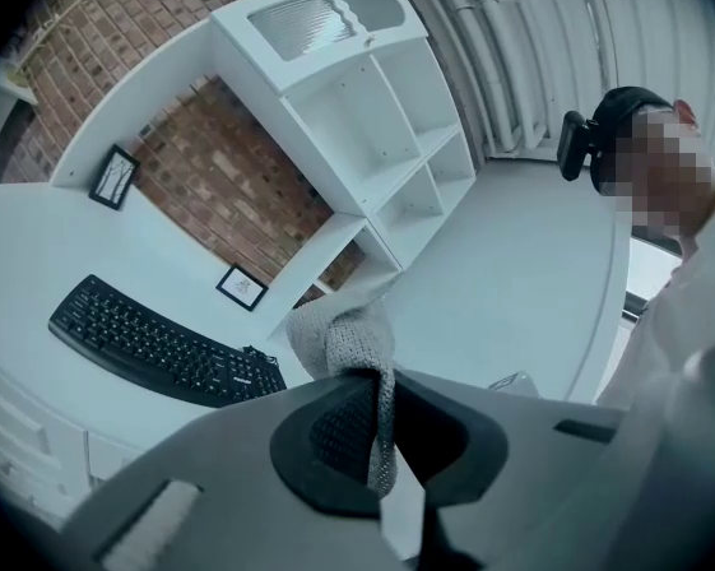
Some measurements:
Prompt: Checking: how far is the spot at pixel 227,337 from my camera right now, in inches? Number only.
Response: 17.5

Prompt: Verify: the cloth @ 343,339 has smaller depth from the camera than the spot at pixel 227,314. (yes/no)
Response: yes

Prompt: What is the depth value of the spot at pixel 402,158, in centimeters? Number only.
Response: 66.5

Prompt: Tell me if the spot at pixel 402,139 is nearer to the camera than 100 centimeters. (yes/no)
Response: yes

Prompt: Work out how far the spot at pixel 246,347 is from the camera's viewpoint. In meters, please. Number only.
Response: 0.445

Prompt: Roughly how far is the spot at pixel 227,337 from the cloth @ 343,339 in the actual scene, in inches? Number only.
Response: 19.1

